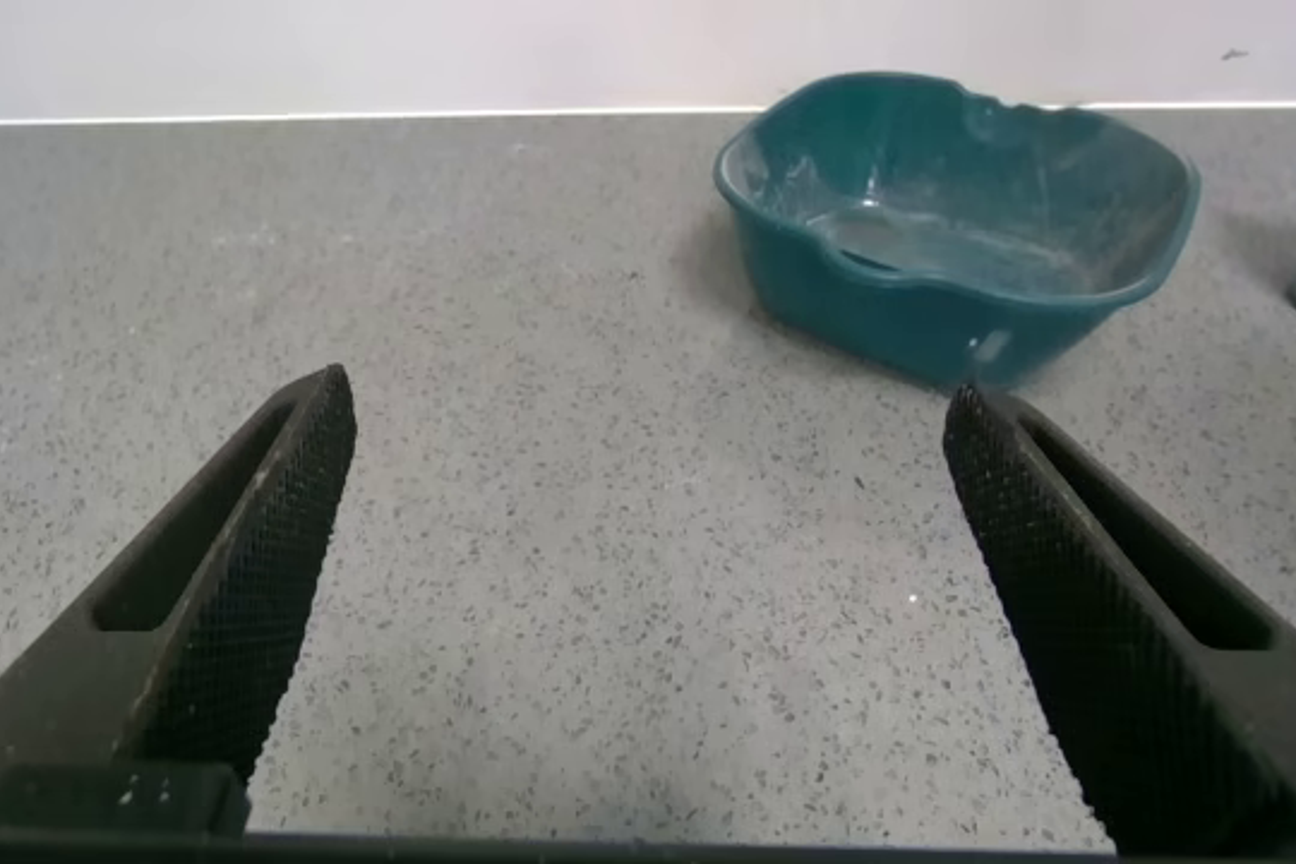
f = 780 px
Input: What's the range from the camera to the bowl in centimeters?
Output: The camera is 45.9 centimetres from the bowl.
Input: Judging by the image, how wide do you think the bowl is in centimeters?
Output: About 19.5 centimetres across.
